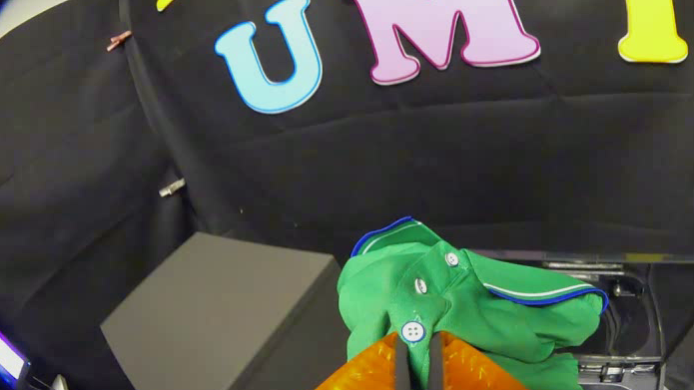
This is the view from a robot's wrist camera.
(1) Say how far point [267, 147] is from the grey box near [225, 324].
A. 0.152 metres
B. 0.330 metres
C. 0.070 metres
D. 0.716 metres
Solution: D
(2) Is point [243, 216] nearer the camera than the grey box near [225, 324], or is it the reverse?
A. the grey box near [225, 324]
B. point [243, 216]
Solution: A
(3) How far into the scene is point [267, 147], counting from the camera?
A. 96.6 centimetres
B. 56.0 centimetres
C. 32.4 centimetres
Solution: A
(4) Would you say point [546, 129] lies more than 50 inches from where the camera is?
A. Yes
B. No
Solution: B
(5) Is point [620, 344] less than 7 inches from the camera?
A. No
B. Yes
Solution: A
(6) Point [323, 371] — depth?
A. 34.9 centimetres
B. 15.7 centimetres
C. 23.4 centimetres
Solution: A
